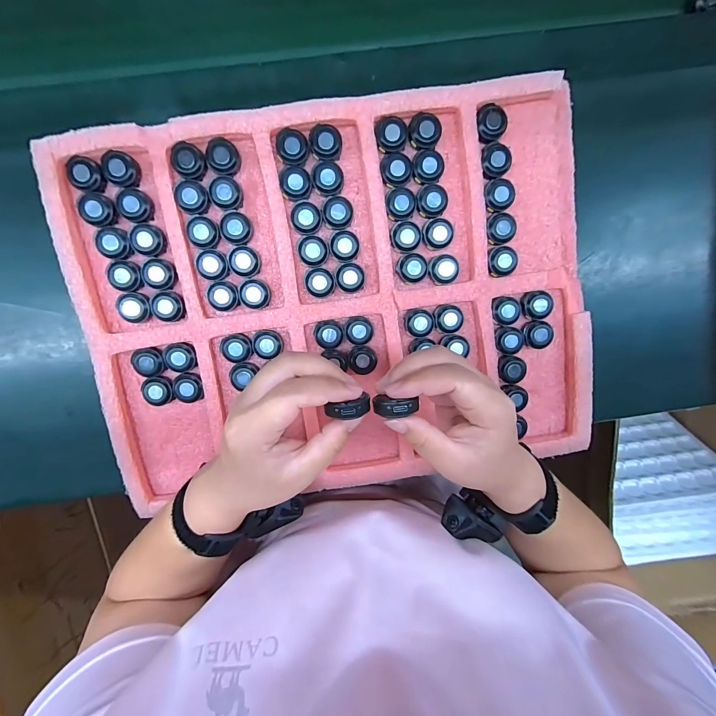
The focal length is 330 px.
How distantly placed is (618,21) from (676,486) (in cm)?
83.3

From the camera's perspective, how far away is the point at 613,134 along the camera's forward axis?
1.144ft

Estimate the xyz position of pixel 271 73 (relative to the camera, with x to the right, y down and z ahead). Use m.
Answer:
(-0.080, -0.264, 0.309)

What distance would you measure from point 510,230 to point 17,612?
33.28 inches

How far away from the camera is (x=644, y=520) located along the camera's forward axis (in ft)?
2.34

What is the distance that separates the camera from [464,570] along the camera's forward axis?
0.26 meters

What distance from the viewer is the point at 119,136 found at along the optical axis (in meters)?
0.30

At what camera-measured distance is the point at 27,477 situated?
0.38m

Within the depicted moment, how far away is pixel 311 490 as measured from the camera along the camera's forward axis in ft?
1.15

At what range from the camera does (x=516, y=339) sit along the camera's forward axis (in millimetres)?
341

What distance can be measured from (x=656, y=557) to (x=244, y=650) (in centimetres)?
86.9

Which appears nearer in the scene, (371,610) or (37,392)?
(371,610)

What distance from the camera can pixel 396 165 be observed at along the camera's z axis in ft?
1.01

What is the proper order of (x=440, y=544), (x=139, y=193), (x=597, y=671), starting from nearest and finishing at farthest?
(x=597, y=671) < (x=440, y=544) < (x=139, y=193)

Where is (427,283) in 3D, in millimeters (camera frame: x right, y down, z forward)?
(71, -76, 340)

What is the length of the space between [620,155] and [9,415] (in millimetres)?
711

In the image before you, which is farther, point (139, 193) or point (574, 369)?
point (574, 369)

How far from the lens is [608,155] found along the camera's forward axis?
35.4cm

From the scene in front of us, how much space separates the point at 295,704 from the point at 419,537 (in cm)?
13.7

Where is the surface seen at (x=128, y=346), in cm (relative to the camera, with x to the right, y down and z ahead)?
(-22.5, -1.1, 32.6)

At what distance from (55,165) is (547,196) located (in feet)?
1.51

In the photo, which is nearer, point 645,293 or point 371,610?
point 371,610

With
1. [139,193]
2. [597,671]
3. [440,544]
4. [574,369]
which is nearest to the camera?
[597,671]
